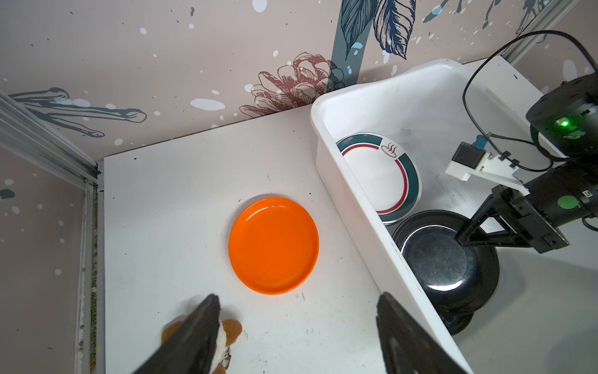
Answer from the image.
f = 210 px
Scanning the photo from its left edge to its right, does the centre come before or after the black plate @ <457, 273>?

before

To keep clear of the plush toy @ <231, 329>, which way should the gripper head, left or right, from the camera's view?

right

